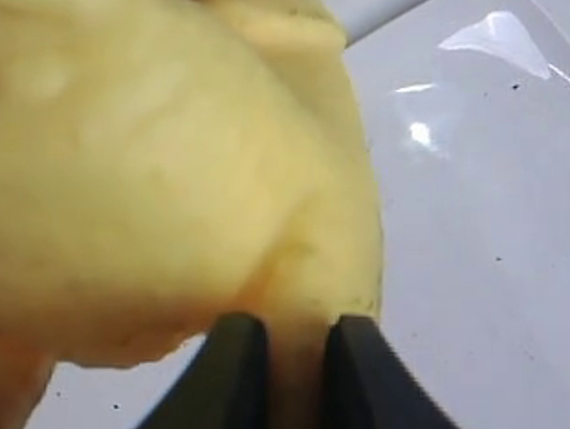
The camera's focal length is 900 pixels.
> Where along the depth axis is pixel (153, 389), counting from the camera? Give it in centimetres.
39
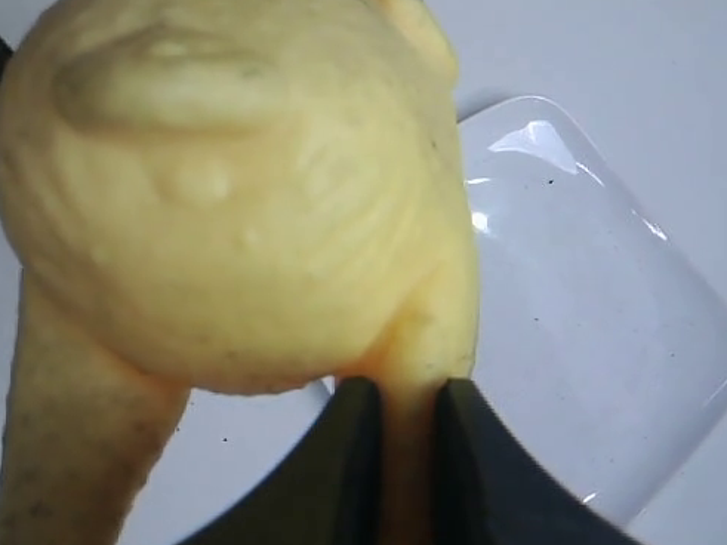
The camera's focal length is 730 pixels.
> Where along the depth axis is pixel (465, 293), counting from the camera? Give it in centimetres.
12
